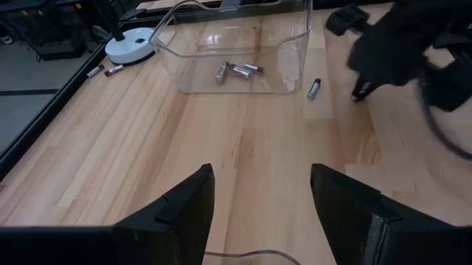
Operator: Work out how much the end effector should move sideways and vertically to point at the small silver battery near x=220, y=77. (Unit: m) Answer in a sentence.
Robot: Getting the TCP in line with the small silver battery near x=220, y=77 takes 0.040 meters left and 0.009 meters up.
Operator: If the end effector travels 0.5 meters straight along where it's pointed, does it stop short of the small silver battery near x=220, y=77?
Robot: no
